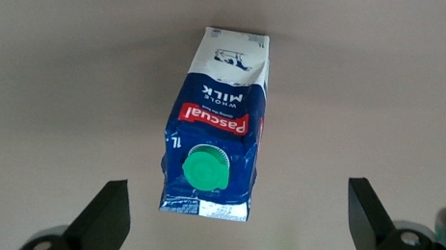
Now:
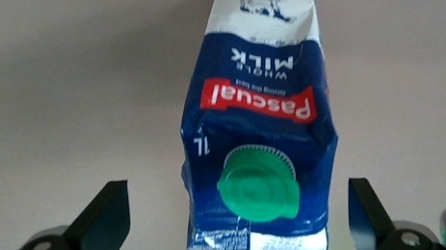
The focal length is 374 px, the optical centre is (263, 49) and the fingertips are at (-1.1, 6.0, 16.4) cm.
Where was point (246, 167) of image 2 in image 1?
[201, 158]
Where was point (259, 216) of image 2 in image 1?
[204, 187]
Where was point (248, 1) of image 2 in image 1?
[220, 52]
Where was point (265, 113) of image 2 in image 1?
[217, 127]
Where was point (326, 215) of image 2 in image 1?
[248, 194]
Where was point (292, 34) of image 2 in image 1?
[246, 79]
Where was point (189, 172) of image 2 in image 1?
[166, 158]
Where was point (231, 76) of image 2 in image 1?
[200, 102]
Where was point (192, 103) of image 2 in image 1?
[173, 116]
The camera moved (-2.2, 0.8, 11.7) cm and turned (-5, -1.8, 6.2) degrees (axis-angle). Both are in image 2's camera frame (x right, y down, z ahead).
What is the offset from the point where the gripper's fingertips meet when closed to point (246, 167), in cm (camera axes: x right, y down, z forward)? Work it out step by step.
Same point in image 1: (201, 158)
Lens distortion: small
With the camera's turn undone = (201, 158) rotated by (5, 1.8, -6.2) degrees = (224, 128)
Shift in y = 128 − 167 = -39 px
Pixels from centre = 128 − 49 = 79 px
Depth = (focal length × move down − pixels from centre × move ahead) ÷ shift = (374 × 0.8 − 79 × 11.7) ÷ (-39) = (299.2 − 924.3) ÷ (-39) = -625.1 ÷ (-39) = 16.0 cm
Right of the camera = (x − centre x) × depth ÷ focal length = (246 − 263) × 16.0 ÷ 374 = -0.7 cm
Down from the camera = (y − centre y) × depth ÷ focal length = (167 − 49) × 16.0 ÷ 374 = 5.0 cm
From the fingertips = (right, down, depth) − fingertips = (-0.7, 5.0, 16.0) − (-1.1, 6.0, 16.4) = (0.4, -1.0, -0.4) cm
Between the fingers? yes
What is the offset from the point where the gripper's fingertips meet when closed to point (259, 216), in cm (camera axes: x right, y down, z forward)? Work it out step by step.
Same point in image 1: (204, 187)
Lens distortion: small
With the camera's turn undone = (204, 187) rotated by (5, 1.8, -6.2) degrees = (230, 155)
Shift in y = 155 − 216 = -61 px
Pixels from centre = 155 − 49 = 106 px
Depth = (focal length × move down − pixels from centre × move ahead) ÷ shift = (374 × 0.8 − 106 × 11.7) ÷ (-61) = (299.2 − 1240.2) ÷ (-61) = -941 ÷ (-61) = 15.4 cm
Right of the camera = (x − centre x) × depth ÷ focal length = (259 − 263) × 15.4 ÷ 374 = -0.2 cm
Down from the camera = (y − centre y) × depth ÷ focal length = (216 − 49) × 15.4 ÷ 374 = 6.9 cm
From the fingertips = (right, down, depth) − fingertips = (-0.2, 6.9, 15.4) − (-1.1, 6.0, 16.4) = (0.9, 0.9, -1.0) cm
Between the fingers? yes
